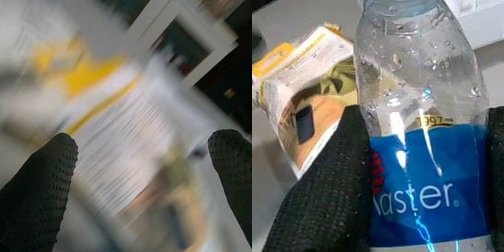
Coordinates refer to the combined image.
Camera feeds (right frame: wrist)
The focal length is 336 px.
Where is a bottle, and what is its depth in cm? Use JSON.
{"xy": [423, 147], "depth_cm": 7.5}
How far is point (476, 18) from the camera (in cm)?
27.6
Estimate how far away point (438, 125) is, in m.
0.077
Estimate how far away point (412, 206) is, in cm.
7.2
